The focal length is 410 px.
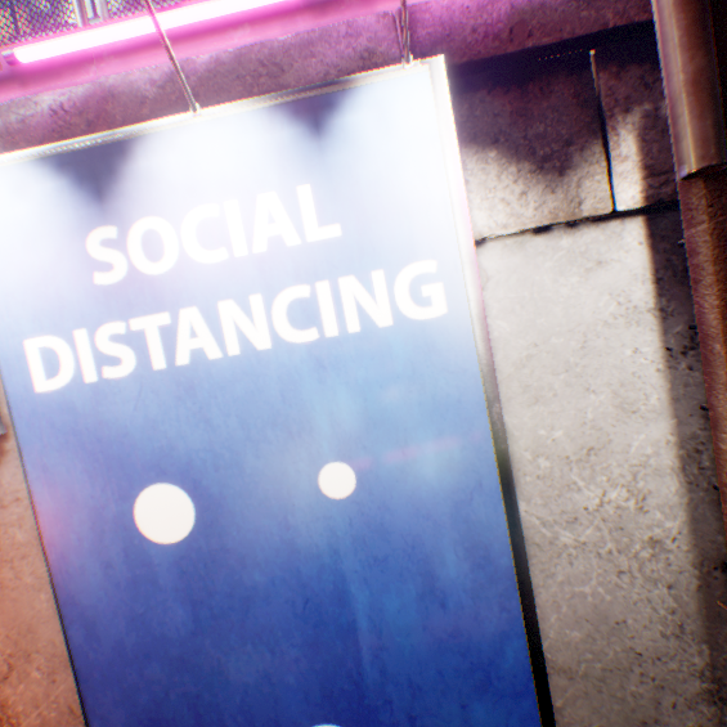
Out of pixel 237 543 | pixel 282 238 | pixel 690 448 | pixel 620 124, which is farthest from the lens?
pixel 690 448

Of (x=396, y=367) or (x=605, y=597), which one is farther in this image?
(x=605, y=597)

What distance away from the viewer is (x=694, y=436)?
2823 millimetres

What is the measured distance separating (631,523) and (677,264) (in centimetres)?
179

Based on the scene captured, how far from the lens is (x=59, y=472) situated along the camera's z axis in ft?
7.71

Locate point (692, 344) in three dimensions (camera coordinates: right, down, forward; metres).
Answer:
(2.22, -0.13, 2.78)

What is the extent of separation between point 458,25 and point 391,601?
11.2 feet

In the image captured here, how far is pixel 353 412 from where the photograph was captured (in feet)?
7.33

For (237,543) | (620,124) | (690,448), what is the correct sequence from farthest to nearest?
(690,448) > (620,124) > (237,543)

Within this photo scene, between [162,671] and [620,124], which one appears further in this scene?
[620,124]

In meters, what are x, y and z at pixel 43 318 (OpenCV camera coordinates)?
(-1.77, -0.25, 2.27)

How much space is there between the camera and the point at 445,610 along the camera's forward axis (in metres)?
2.31

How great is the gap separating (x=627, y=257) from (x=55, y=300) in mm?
3499

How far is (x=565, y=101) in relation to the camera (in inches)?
103

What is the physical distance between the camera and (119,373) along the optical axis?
2.28m

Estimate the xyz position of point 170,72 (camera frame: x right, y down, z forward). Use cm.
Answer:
(-122, -184, 257)

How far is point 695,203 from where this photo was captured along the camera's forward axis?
137 centimetres

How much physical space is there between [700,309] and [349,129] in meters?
1.74

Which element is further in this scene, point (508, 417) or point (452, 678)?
point (508, 417)

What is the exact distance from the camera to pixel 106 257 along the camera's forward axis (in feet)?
7.30

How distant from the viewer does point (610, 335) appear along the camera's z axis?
2.79 metres

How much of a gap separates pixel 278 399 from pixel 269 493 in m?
0.53

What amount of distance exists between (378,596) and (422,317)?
5.14 ft
